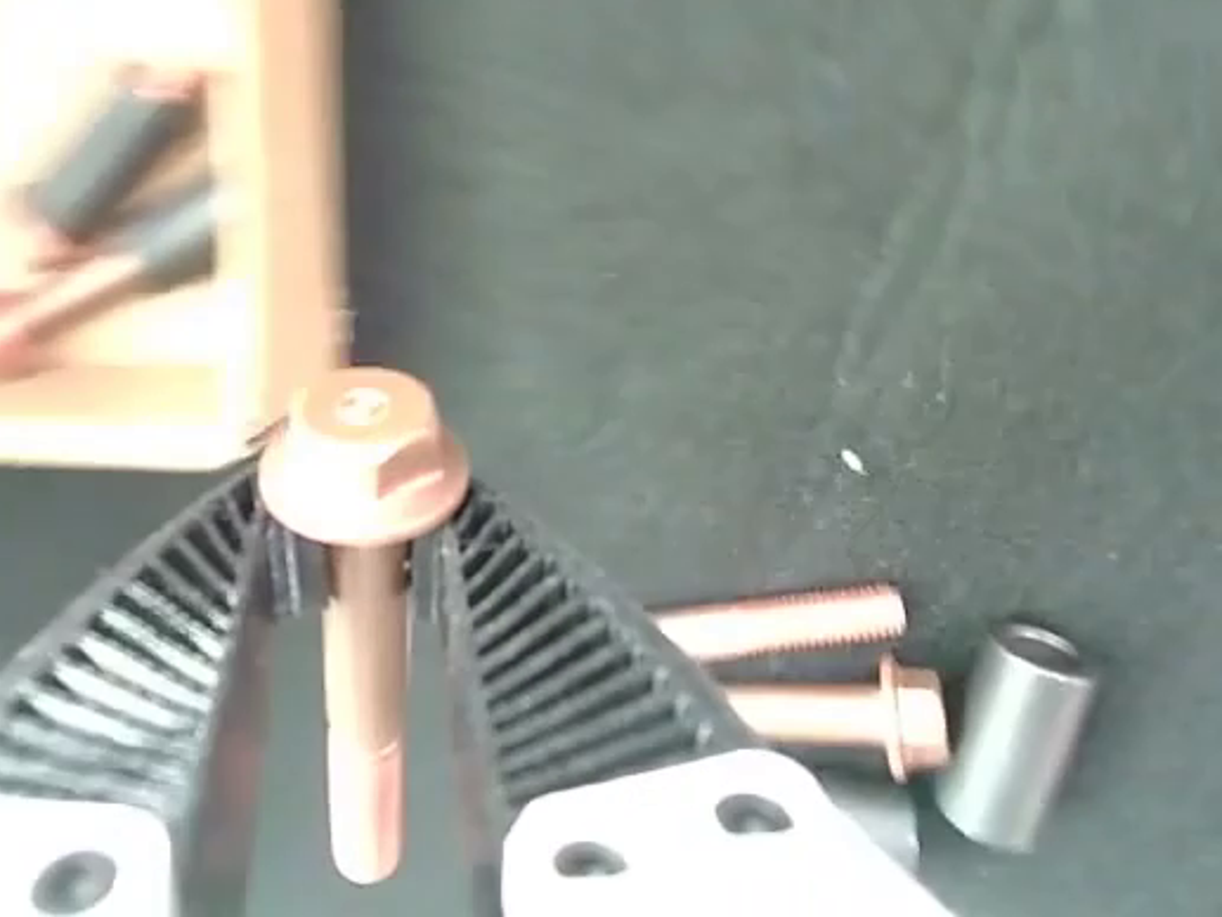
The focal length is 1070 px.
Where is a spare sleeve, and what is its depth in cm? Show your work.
Pixel: (1017, 736)
Edge pixels: (975, 840), (1052, 634)
Size in pixels = sqrt((1052 - 975)^2 + (840 - 634)^2) = 220 px
Physical size ≈ 4.1 cm
Distance = focal length * physical size / size in pixels = 1070 * 4.1 / 220 = 19.9 cm
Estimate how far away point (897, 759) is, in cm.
20.0
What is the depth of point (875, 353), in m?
0.192
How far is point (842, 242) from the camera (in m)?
0.190
